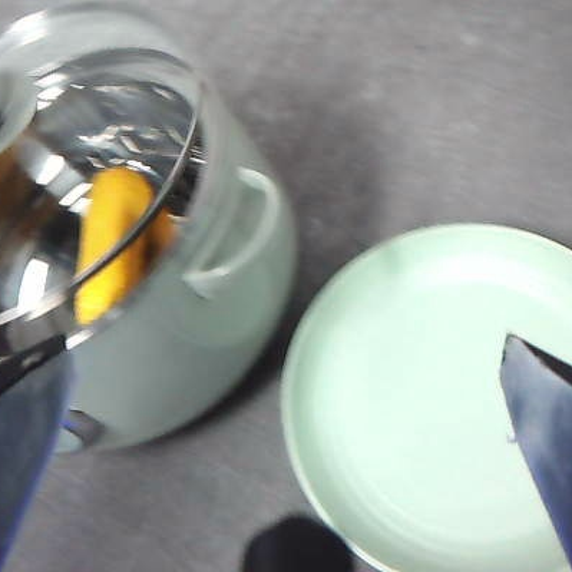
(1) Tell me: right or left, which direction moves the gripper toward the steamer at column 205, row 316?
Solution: left
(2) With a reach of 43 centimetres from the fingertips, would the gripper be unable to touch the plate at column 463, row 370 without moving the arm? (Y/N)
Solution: N
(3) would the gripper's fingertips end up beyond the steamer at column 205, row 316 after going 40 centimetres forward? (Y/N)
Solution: Y
